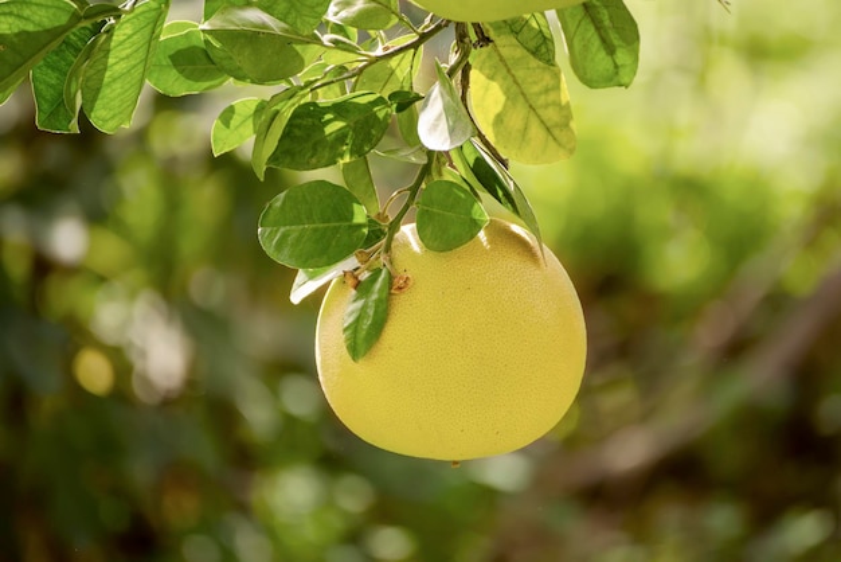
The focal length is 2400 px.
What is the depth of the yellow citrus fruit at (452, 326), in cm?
110.0
